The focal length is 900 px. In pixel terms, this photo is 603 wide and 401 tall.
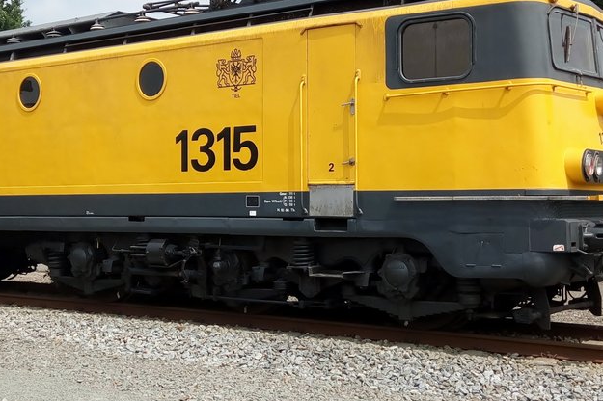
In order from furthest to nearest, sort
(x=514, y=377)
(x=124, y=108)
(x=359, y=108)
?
(x=124, y=108) > (x=359, y=108) > (x=514, y=377)

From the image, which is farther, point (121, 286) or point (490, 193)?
point (121, 286)

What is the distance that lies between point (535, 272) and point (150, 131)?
4.93 metres

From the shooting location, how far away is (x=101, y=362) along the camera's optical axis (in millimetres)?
8550

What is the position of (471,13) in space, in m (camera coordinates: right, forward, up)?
(1.61, 8.60, 1.79)

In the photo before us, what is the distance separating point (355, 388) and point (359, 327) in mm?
1946

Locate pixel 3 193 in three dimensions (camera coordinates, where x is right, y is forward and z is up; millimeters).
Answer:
(-4144, 12264, 98)

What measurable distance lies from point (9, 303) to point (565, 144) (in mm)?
7828

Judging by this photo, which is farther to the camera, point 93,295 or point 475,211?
point 93,295

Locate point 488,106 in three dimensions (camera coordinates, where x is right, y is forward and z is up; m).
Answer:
(1.74, 8.48, 0.88)

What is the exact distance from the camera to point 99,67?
1127 centimetres

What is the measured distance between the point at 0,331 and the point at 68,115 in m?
2.99

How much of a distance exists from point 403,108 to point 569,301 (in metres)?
2.72

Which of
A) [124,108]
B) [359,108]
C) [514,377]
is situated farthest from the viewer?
[124,108]

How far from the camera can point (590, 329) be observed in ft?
32.6

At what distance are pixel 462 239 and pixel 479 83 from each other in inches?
58.0

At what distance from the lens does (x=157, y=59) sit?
422 inches

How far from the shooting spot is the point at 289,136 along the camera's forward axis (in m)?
9.66

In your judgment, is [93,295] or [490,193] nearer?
[490,193]

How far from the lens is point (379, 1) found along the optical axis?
945 centimetres

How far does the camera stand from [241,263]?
34.5ft

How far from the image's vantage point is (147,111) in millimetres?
10815

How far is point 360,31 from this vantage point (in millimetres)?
9188
